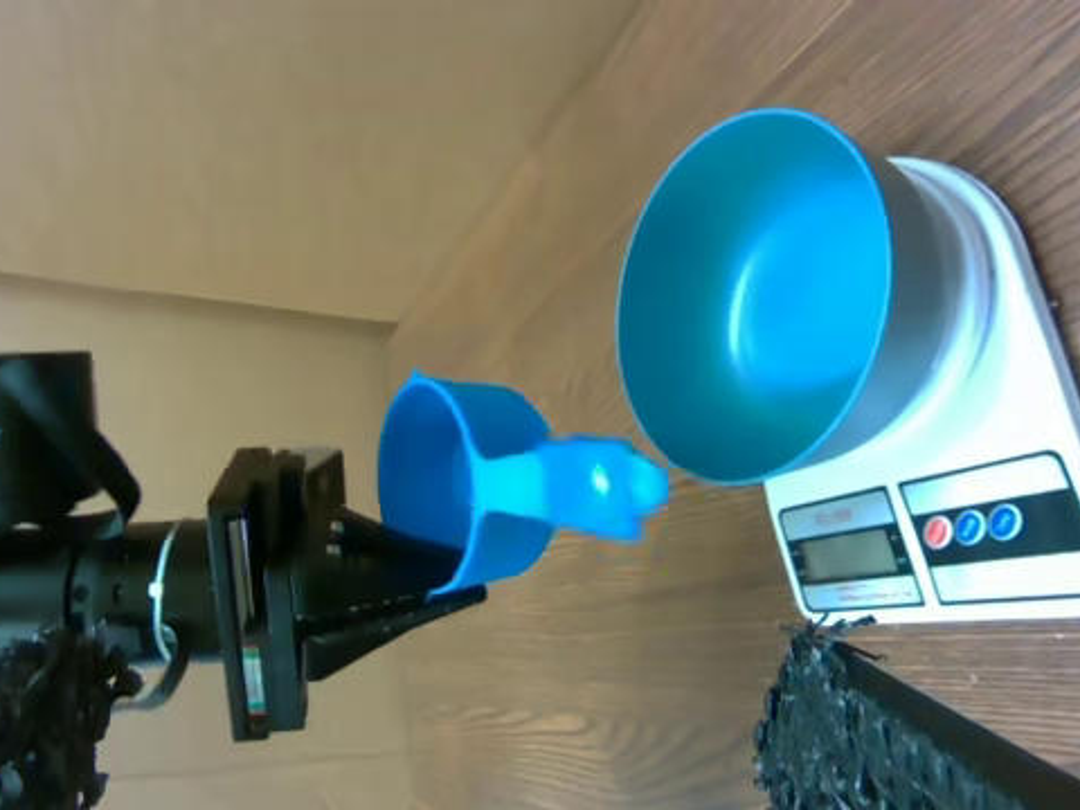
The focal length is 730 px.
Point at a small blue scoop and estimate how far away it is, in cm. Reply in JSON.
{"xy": [489, 484], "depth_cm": 24.1}
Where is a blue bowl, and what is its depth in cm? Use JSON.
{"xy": [784, 295], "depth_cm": 38.0}
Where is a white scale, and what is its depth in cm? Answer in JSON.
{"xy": [955, 525], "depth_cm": 31.2}
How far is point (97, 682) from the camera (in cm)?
9.3
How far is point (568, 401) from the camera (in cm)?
64.2
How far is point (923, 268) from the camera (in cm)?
27.0
